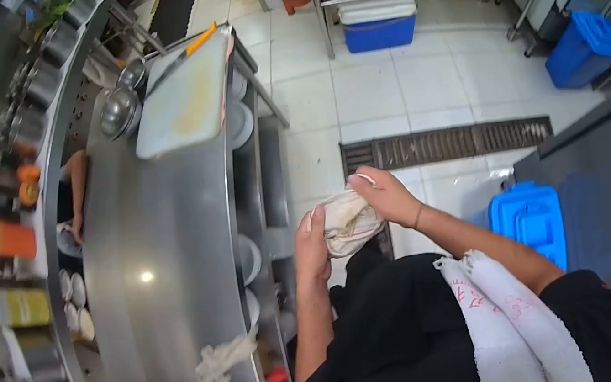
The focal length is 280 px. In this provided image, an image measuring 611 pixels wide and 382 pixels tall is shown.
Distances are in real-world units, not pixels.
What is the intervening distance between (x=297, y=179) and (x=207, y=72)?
869mm

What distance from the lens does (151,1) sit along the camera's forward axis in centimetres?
237.9

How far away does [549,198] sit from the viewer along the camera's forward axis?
0.727 metres

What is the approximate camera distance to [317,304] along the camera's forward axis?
18.15 inches

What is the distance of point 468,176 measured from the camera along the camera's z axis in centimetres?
133.0

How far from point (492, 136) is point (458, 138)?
227mm

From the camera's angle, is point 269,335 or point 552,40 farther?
point 552,40

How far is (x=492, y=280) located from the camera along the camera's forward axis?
7.92 inches

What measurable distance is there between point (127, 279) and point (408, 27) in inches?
72.25

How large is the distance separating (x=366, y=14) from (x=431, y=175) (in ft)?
3.121

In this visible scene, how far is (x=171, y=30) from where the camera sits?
2.123 m

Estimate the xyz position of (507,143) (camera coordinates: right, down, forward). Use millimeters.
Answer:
(1173, -280, 1323)

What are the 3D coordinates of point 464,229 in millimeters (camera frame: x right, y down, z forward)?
(252, 64, 394)

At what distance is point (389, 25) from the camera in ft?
4.386

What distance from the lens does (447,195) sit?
134.8 cm

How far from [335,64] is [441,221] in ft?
4.994

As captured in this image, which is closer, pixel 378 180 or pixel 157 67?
pixel 378 180

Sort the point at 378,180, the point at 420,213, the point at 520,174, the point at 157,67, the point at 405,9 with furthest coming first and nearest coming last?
the point at 405,9, the point at 520,174, the point at 157,67, the point at 378,180, the point at 420,213

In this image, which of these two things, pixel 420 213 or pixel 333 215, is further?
pixel 333 215

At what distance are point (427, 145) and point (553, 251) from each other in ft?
3.058

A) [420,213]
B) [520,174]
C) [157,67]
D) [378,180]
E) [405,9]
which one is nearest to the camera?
[420,213]

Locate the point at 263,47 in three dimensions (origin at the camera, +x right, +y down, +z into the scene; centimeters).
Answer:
(-33.4, -104.0, 185.4)

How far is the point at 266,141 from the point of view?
1342mm
